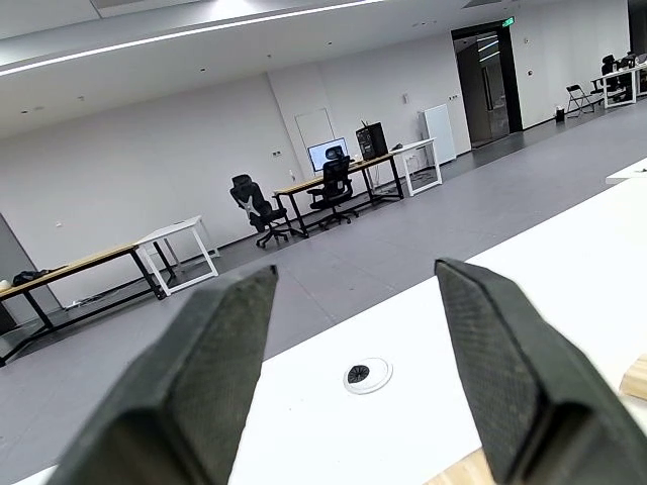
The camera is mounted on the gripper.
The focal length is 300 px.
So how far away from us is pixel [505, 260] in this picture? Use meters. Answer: 0.522 meters.
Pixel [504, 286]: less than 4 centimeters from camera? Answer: No.
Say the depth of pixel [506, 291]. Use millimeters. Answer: 69 millimeters.
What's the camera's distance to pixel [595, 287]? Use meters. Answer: 0.403 meters.
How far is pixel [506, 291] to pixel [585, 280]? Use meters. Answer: 0.468 meters.
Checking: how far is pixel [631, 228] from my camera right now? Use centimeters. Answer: 49.6 centimeters.
